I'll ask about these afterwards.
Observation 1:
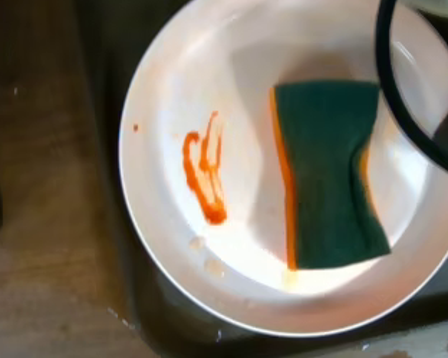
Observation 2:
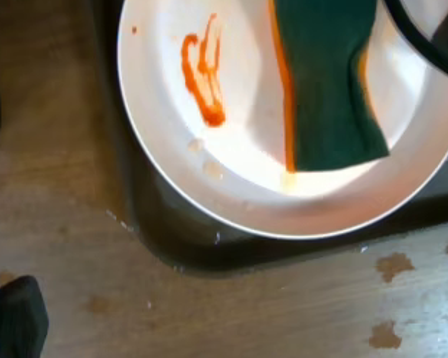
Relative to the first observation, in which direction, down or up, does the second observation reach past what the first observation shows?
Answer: Down
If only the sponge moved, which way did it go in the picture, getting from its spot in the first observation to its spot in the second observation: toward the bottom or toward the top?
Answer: Toward the top
